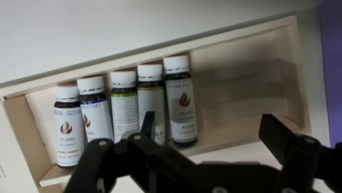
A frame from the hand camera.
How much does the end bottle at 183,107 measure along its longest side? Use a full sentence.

In real life, the end bottle at 183,107 is about 7.9 cm long.

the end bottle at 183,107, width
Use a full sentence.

The width of the end bottle at 183,107 is 2.4 cm.

